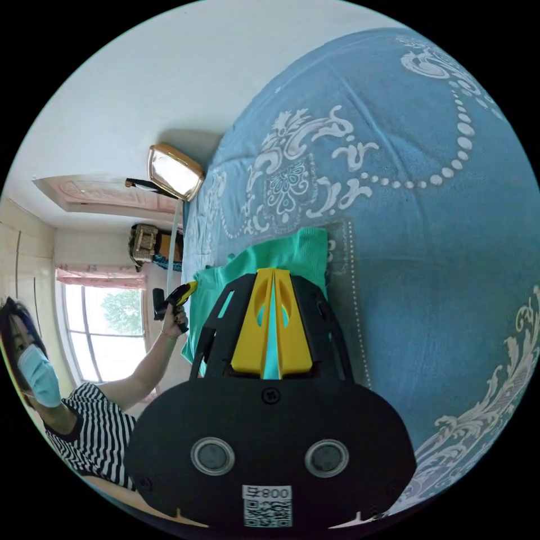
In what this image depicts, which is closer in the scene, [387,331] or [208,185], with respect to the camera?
[387,331]

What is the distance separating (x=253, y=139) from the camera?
329 mm

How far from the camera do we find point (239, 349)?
0.065 meters

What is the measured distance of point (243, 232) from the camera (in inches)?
13.18

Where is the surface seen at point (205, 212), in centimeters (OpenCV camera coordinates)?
(-30.3, -27.4, 64.0)

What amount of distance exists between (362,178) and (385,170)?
28mm

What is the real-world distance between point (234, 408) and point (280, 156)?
13.02 inches

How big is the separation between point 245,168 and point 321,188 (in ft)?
0.880

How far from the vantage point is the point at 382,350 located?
0.112 m

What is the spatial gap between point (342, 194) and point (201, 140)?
84.4 cm

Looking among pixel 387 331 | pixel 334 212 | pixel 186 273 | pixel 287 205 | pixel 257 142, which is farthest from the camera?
pixel 186 273

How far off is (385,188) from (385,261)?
0.237 ft

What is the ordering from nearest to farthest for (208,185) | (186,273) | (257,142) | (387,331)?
(387,331) < (257,142) < (208,185) < (186,273)

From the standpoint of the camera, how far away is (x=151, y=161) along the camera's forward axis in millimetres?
609

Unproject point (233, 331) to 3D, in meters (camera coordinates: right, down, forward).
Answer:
(-0.019, 0.028, 0.071)

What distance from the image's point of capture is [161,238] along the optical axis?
2.109 m

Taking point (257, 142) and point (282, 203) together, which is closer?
point (282, 203)

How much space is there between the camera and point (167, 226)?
2008 millimetres

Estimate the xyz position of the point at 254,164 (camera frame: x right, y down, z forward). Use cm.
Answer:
(-4.2, -25.2, 31.4)

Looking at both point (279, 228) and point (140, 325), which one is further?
point (140, 325)

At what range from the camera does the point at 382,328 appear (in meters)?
0.115

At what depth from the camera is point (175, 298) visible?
446mm

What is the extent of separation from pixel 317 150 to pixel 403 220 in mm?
159
